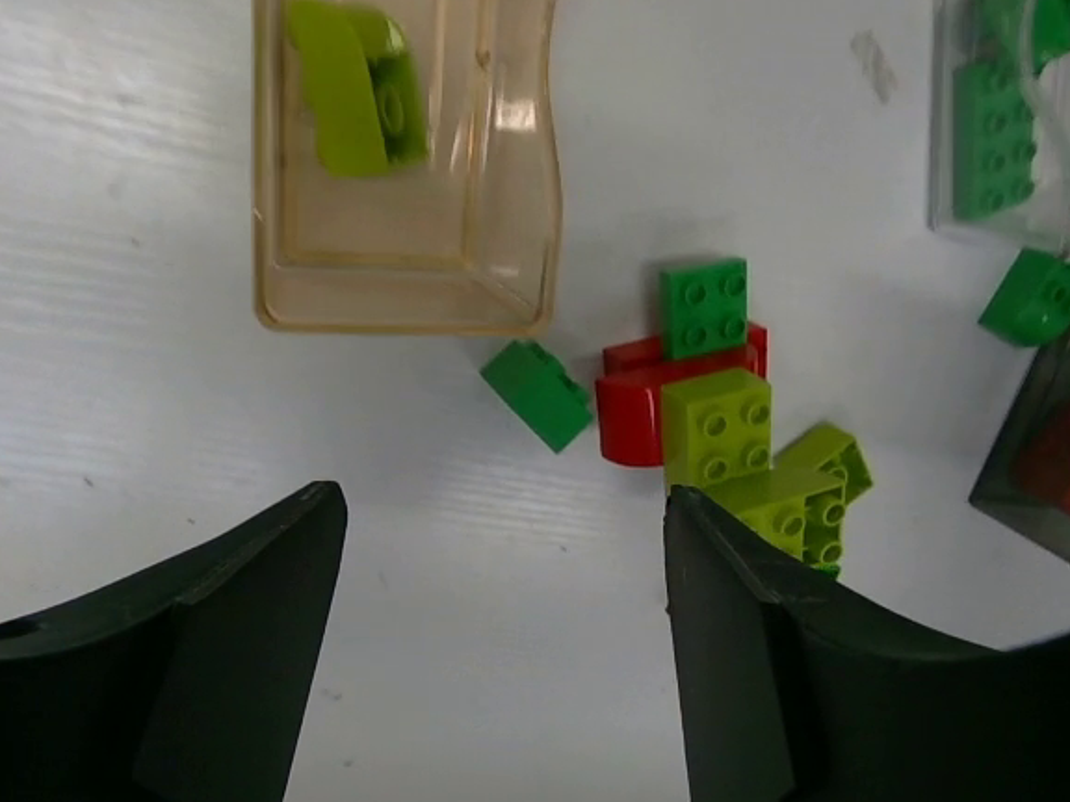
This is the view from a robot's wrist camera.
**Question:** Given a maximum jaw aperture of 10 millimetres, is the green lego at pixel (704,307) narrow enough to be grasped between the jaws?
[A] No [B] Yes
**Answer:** [A]

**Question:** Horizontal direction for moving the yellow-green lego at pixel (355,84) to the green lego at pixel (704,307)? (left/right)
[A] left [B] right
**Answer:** [B]

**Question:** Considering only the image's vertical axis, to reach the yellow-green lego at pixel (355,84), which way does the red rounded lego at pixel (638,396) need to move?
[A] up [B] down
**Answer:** [A]

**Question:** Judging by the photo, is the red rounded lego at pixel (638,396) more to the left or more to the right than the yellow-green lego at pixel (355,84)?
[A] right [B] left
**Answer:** [A]

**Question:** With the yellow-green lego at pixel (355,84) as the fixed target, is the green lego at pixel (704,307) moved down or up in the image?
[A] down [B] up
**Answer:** [B]

